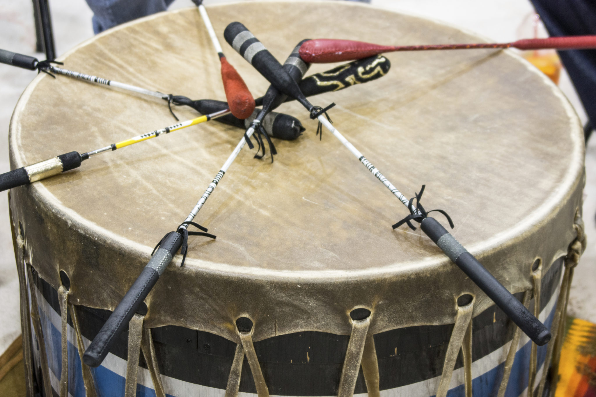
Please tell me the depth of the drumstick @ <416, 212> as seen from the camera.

Approximately 1025 millimetres.

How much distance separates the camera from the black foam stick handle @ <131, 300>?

Approximately 903 millimetres.

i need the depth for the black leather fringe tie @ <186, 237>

Approximately 976 millimetres.

